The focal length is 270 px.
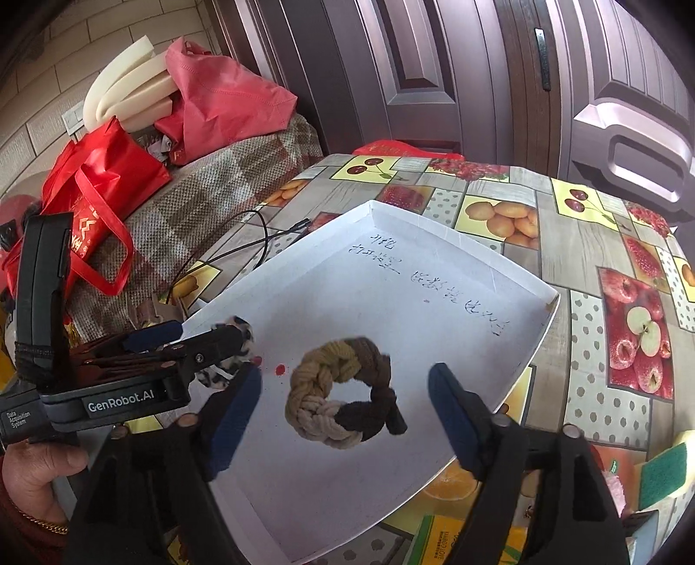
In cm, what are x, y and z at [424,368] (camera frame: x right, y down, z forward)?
(6.5, 6.1, 20.6)

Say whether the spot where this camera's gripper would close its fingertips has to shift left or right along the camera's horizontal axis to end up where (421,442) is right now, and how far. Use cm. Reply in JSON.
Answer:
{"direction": "right", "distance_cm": 5.4}

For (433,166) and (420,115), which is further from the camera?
(420,115)

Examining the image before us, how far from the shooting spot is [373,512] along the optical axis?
13.6cm

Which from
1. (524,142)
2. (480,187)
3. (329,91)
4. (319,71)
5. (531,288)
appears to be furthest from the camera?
(329,91)

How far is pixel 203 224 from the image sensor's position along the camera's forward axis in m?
0.500

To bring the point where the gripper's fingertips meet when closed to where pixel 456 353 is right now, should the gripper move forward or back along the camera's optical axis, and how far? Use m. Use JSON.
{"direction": "forward", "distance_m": 0.078}

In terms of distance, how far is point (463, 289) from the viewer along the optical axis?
0.248m

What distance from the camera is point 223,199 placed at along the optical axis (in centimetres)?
52.2

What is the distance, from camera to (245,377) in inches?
3.86

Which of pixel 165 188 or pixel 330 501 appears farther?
pixel 165 188

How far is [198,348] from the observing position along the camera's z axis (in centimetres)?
12.5

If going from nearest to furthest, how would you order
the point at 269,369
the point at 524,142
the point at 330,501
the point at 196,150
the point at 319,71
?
1. the point at 330,501
2. the point at 269,369
3. the point at 524,142
4. the point at 196,150
5. the point at 319,71

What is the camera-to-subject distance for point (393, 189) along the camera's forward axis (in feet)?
1.360

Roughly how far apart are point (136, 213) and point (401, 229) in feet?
1.588

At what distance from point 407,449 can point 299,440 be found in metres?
0.083

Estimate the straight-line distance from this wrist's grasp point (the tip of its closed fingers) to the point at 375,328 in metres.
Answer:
0.118

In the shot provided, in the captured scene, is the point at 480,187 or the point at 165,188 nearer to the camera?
the point at 480,187

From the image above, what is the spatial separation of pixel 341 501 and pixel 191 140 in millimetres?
666

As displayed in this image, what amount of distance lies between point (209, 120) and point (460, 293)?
1.824 ft

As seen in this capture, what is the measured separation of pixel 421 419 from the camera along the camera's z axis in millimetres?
177

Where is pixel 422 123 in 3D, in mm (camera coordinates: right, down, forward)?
(229, -498, 646)

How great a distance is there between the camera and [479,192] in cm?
36.2

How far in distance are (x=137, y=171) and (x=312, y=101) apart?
1.586 ft

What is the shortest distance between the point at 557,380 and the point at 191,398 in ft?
1.131

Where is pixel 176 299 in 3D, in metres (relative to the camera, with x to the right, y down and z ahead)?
(-0.242, 0.007, 0.333)

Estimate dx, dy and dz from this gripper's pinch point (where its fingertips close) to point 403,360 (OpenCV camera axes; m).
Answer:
(0.048, 0.019, 0.086)
